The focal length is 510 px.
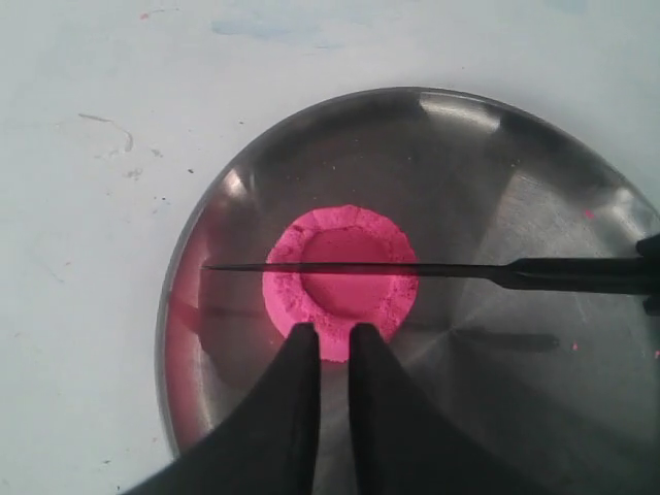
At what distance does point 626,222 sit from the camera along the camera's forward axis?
277 mm

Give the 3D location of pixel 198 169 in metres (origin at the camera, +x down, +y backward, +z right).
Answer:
(-0.028, -0.262, -0.067)

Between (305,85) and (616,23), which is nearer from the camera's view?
(305,85)

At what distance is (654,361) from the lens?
0.827ft

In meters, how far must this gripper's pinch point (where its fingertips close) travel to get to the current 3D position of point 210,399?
0.114

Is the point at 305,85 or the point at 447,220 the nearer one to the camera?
the point at 447,220

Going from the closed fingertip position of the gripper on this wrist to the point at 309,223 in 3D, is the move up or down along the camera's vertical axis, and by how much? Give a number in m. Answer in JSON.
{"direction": "up", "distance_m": 0.033}

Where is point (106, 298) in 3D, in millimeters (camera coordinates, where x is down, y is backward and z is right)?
(33, -228, -99)

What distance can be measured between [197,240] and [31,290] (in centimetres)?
7.4

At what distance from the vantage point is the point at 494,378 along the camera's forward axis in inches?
9.40

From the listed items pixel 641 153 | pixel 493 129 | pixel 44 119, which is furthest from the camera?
pixel 641 153

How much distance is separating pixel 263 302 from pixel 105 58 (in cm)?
16.5

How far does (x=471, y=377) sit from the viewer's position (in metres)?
0.237

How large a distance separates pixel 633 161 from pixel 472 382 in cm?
17.5

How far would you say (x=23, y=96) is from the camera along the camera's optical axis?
0.266m

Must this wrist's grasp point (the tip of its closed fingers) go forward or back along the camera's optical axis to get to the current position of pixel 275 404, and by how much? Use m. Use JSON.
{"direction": "back", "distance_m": 0.037}

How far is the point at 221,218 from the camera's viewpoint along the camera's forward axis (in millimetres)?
243

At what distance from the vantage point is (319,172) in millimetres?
268

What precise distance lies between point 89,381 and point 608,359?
0.239 m

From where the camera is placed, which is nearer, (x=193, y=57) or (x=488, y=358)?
(x=488, y=358)

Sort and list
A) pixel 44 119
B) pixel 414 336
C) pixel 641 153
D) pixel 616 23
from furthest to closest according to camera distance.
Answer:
1. pixel 616 23
2. pixel 641 153
3. pixel 44 119
4. pixel 414 336

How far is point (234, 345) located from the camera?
225 mm

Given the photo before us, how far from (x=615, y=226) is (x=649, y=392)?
0.086 meters

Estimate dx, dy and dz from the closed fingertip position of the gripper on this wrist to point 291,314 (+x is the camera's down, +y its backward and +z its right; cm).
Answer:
(0.5, -8.7, -1.7)

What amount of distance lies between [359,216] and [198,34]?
159mm

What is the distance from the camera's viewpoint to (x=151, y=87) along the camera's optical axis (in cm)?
27.9

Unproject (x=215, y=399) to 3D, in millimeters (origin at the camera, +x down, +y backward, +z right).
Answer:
(73, -213, -47)
